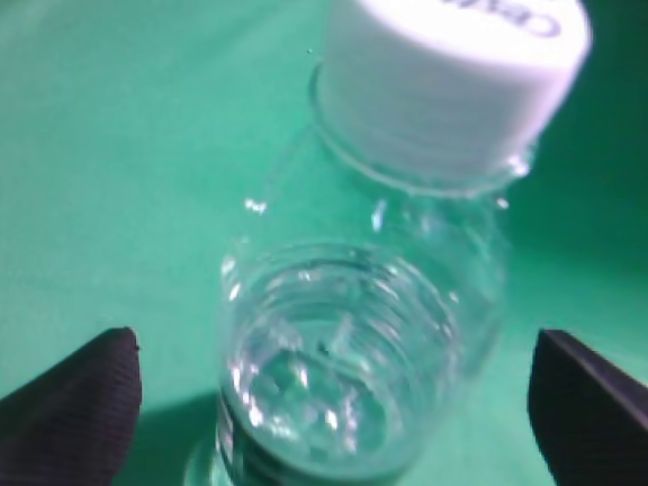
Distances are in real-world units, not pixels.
Query: What's the length of the vector from the point at <525, 484> to the point at <489, 255>? Reply in plain English.
Result: 0.112 m or so.
Query: What's the length of the vector from the point at <115, 397> to the point at <41, 123>? Reply in plain English.
Result: 0.242 m or so.
Query: What's the length of the vector from the point at <28, 208> to the point at <514, 464>? Reply in plain English.
Result: 0.239 m or so.
Query: What's the camera's distance to the point at <489, 255>? Reply in plain English.
Result: Maybe 0.285 m.
Query: Tell me the depth offset from the point at <115, 397> to the point at <41, 123>. Reply in plain English.
Result: by 0.192 m
Query: Can you tell how much farther the camera is from the point at <28, 208> than from the point at <507, 416>? Reply in plain English.
Result: It's 0.035 m deeper.
Query: how far away is the point at <514, 464> from the camera in this shot
Reply in plain English.
Result: 0.216 m from the camera.
